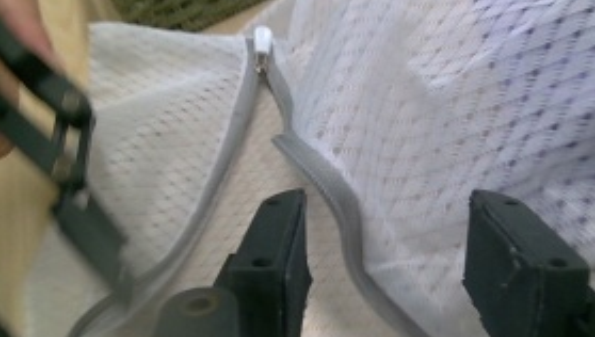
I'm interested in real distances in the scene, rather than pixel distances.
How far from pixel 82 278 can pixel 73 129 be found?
7.8 centimetres

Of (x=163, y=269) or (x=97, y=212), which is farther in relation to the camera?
(x=163, y=269)

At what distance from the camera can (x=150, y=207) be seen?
0.219 m

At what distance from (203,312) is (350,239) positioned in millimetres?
108

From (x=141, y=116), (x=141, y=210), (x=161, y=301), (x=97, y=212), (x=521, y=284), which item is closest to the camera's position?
(x=521, y=284)

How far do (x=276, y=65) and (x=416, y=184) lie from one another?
0.380 feet

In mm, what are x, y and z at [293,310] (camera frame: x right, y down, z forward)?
(-1, 24, 77)

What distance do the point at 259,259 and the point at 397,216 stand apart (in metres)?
0.105

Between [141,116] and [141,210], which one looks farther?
[141,116]

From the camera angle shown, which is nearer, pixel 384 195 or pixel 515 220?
pixel 515 220

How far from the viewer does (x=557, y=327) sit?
0.221 feet

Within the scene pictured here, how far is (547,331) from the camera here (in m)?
0.068

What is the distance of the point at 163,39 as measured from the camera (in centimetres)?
26.7

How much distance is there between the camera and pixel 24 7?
177 millimetres

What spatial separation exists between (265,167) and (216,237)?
0.132 feet

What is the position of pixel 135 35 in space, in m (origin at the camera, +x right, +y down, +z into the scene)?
(-0.087, -0.072, 0.269)

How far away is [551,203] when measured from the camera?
6.00 inches

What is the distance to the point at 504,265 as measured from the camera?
0.078 meters

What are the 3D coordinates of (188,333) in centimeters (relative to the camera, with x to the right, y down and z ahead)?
(-1.4, 2.2, 6.2)

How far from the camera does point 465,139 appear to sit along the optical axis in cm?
16.5

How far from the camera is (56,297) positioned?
0.687 ft

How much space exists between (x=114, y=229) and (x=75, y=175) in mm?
21

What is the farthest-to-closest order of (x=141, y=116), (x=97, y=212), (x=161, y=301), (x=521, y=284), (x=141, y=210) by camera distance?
(x=141, y=116), (x=141, y=210), (x=161, y=301), (x=97, y=212), (x=521, y=284)
